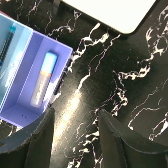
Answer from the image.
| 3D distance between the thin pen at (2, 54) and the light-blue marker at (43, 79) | 4.1 inches |
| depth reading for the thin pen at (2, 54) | 14.1 inches |
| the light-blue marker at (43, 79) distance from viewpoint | 13.8 inches |
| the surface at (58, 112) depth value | 14.9 inches |
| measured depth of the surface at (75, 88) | 14.6 inches |
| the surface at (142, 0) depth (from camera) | 10.6 inches |
